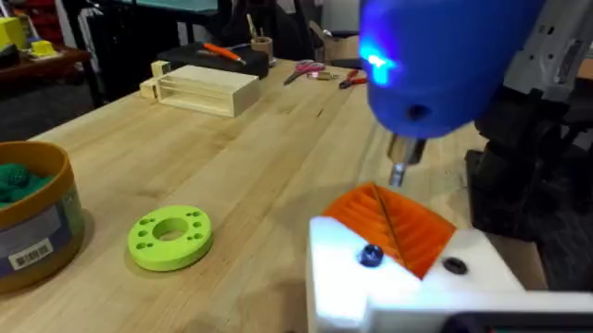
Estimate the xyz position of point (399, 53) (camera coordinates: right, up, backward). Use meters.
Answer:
(0.025, 0.028, -0.081)

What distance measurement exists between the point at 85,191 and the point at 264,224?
253 millimetres

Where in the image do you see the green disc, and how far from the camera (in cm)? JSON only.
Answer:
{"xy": [170, 237], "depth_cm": 38.5}

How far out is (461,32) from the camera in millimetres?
74

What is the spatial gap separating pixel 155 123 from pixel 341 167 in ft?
1.187

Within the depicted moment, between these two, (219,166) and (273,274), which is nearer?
(273,274)

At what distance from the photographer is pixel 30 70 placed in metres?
1.216

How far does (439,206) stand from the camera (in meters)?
0.449

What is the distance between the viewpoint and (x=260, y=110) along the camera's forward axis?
701mm

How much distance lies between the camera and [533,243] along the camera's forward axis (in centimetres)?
40.1

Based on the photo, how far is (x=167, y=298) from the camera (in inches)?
12.64

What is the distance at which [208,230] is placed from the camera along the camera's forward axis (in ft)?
1.218

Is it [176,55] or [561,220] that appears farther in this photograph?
[561,220]

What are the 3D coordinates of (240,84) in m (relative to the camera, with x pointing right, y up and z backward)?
(-0.108, 0.173, -0.680)

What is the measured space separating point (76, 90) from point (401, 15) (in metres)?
3.575

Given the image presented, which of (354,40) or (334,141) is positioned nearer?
(334,141)

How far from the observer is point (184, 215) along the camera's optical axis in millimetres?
390

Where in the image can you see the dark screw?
(372, 256)

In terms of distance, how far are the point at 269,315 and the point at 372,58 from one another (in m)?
0.279
